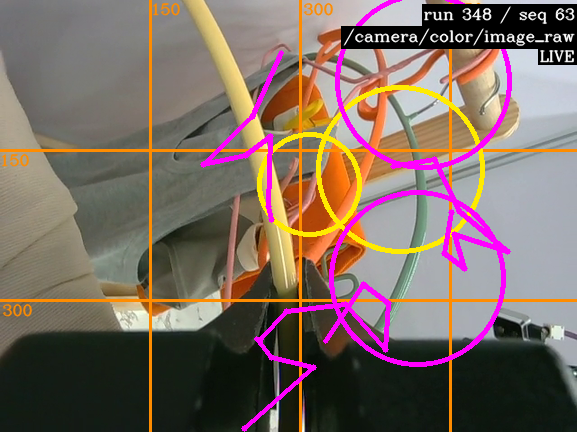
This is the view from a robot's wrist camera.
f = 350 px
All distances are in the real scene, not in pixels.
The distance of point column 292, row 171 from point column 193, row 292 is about 15.8 cm.
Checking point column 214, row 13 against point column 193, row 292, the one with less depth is point column 193, row 292.
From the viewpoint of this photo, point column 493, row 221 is 93.8 cm away.
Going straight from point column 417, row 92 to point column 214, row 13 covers 35.4 cm.
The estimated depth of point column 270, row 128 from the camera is 37.6 cm.
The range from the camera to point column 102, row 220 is 36.1 cm.
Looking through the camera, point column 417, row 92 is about 58.9 cm away.
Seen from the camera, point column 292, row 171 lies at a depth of 26.0 cm.
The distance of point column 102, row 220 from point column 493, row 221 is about 93.2 cm.
